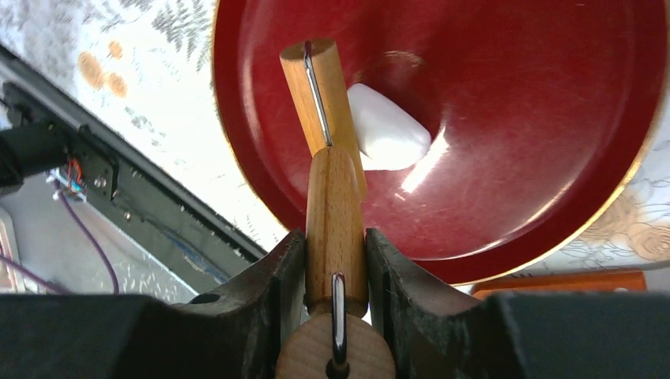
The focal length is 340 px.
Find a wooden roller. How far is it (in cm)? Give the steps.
Position in the image: (336, 245)
Edges: (306, 231), (363, 231)
Apparent span = 363 - 306 = 57 px
True span ≈ 2.3 cm
Depth = focal length · true span / apparent span = 340 · 2.3 / 57 = 13.7 cm
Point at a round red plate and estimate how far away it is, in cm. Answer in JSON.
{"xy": [526, 78], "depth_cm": 21.6}
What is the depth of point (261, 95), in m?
0.302
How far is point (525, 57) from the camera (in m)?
0.211
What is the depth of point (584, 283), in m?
0.243
